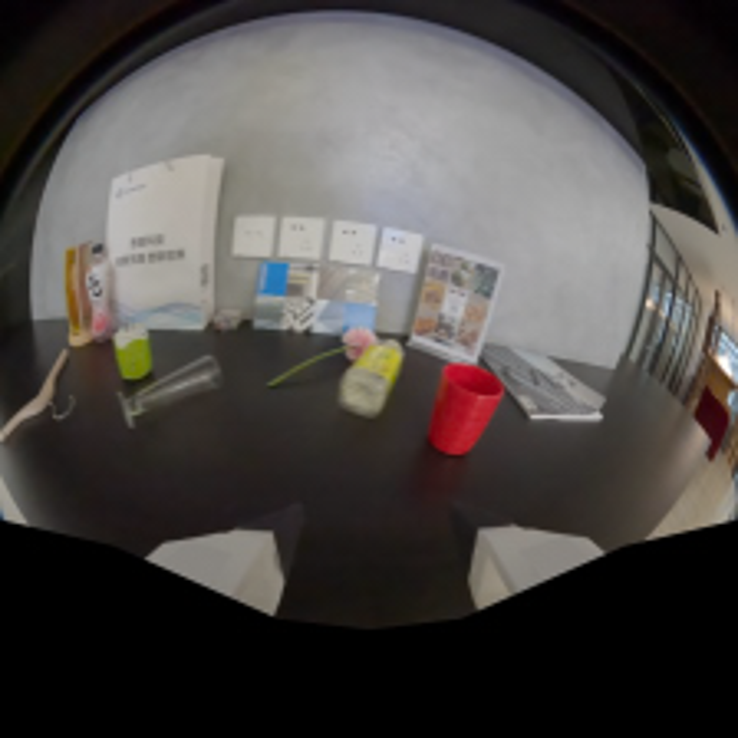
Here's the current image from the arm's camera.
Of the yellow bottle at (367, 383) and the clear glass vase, the yellow bottle is taller.
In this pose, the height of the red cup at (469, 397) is 8.8 cm.
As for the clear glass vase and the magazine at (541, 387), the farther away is the magazine.
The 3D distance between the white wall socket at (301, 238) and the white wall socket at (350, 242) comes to 9.9 cm.
